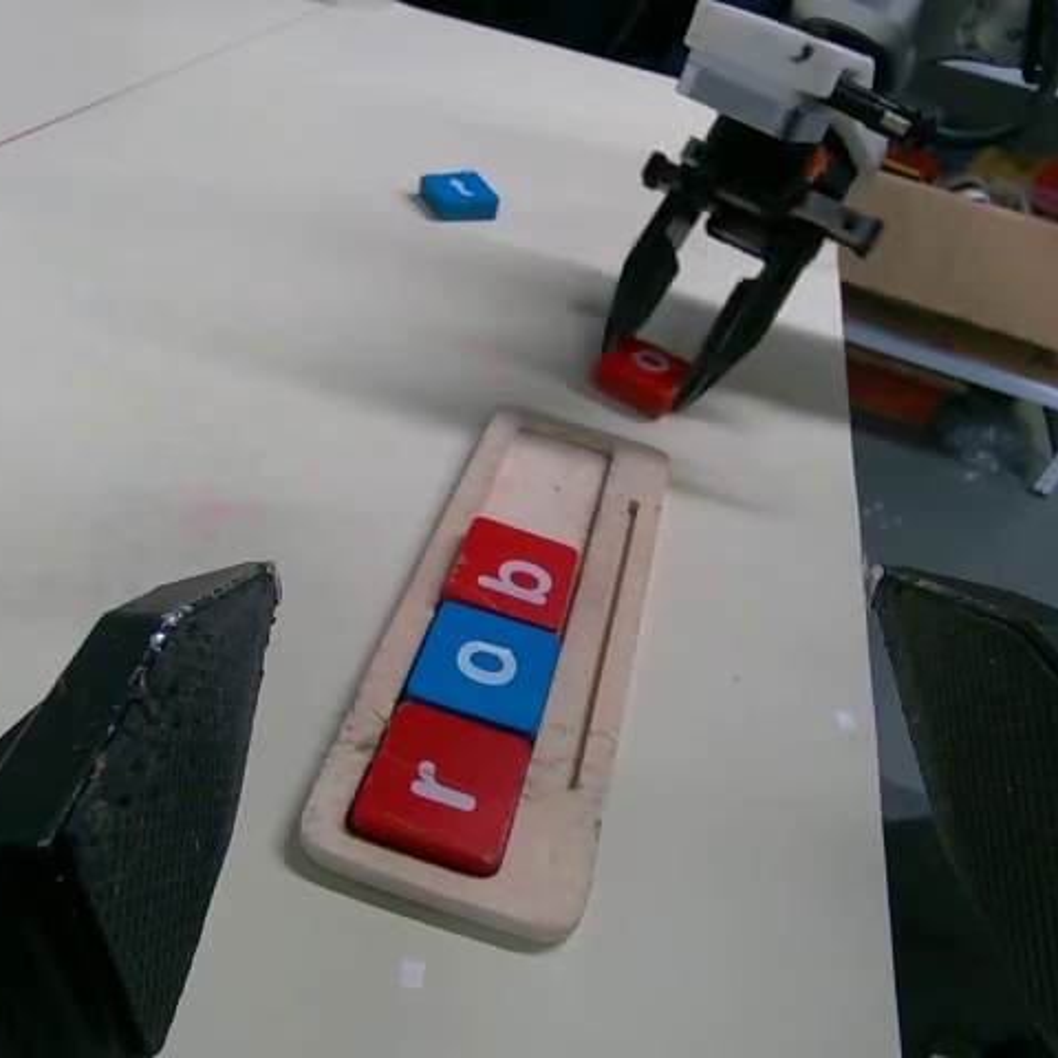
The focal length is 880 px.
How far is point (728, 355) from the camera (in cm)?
32.8
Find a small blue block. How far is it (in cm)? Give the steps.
Location: (455, 197)
Edge pixels: (419, 195), (497, 195)
Apparent span = 497 - 419 = 78 px
Physical span ≈ 3.8 cm
Depth = focal length · physical span / apparent span = 880 · 3.8 / 78 = 42.9 cm
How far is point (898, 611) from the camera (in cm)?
9.7
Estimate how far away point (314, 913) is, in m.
0.171
